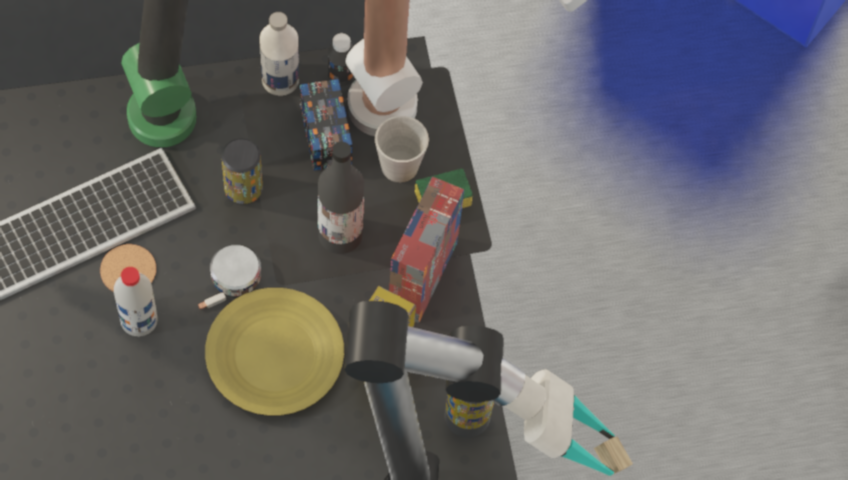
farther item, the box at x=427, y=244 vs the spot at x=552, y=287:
spot at x=552, y=287
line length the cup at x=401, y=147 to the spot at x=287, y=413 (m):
0.54
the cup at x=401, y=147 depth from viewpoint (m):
3.46
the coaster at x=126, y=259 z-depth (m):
3.35
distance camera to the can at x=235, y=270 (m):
3.32
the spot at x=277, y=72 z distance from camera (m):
3.45
